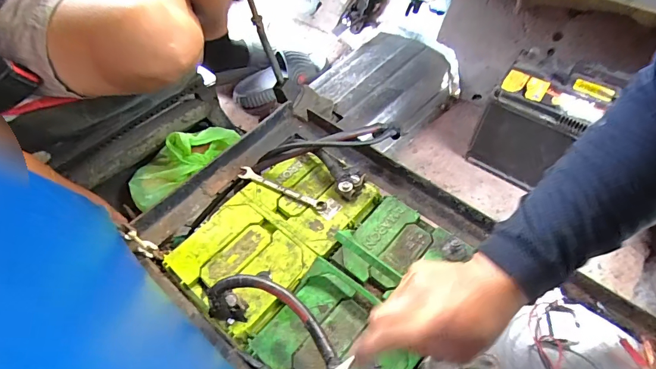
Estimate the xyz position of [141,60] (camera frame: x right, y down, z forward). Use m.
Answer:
(-0.227, -0.151, 0.454)

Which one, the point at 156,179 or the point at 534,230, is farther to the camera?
the point at 156,179

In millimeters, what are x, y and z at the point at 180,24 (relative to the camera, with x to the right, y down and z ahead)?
(-191, -207, 480)

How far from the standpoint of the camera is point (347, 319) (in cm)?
45.9

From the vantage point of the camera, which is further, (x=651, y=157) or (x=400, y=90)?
(x=400, y=90)

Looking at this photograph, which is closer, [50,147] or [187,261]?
[187,261]

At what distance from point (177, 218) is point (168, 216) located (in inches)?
0.53

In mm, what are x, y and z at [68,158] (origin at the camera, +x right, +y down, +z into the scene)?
(-447, -46, 642)

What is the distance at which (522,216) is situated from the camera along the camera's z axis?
1.178 feet

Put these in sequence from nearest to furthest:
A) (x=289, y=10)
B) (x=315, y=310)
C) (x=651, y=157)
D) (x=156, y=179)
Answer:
(x=651, y=157) < (x=315, y=310) < (x=156, y=179) < (x=289, y=10)

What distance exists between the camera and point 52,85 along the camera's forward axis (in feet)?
1.66

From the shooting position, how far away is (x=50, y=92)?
1.686ft

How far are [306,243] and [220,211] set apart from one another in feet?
0.45

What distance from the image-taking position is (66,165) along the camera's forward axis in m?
0.64

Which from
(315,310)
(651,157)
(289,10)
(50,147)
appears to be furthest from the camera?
(289,10)

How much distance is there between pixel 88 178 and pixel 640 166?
793 millimetres

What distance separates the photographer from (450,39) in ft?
3.18

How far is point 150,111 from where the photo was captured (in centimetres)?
70.8

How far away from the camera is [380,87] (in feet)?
2.95

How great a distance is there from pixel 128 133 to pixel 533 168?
786 millimetres

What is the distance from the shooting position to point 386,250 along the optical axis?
515 millimetres

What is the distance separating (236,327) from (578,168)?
0.41 m

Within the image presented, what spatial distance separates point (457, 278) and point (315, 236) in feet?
0.77
